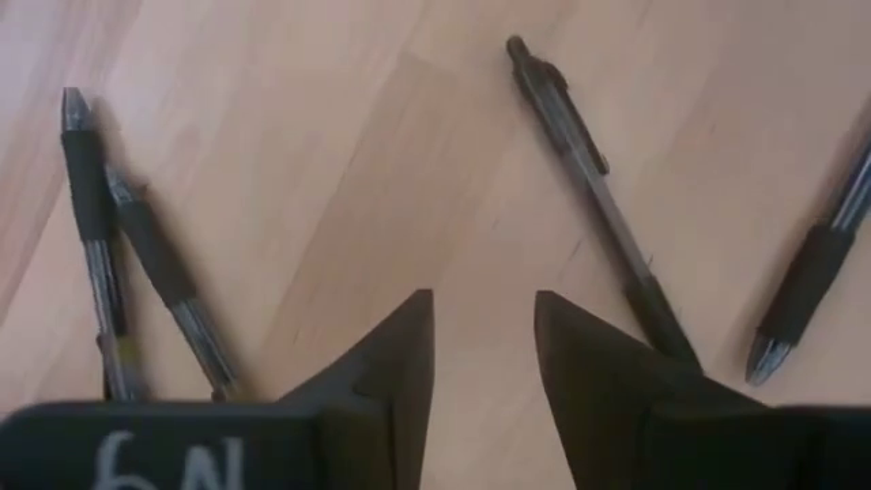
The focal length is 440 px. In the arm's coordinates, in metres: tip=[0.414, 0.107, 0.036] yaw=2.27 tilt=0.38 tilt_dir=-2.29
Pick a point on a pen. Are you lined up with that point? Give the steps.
Pen: pixel (811, 272)
Where the gripper would land: (472, 301)
Error right in the image ~ 0.109 m
Error up in the image ~ 0.010 m
Image right, in the arm's axes = (cos(yaw), sin(yaw)) = (cos(2.27), sin(2.27)) = (-0.644, 0.765)
Image up, in the arm's axes = (-sin(yaw), cos(yaw)) = (-0.765, -0.644)
Move = error right * image right + error up * image up = 0.109 * (-0.644, 0.765) + 0.010 * (-0.765, -0.644) = (-0.078, 0.077) m
Goal = tip + move = (0.414, 0.107) + (-0.078, 0.077) = (0.336, 0.184) m
Distance to move = sqrt((-0.078)**2 + 0.077**2) = 0.110 m
Lined up (within 0.02 m)? 0.110 >= 0.02, so no
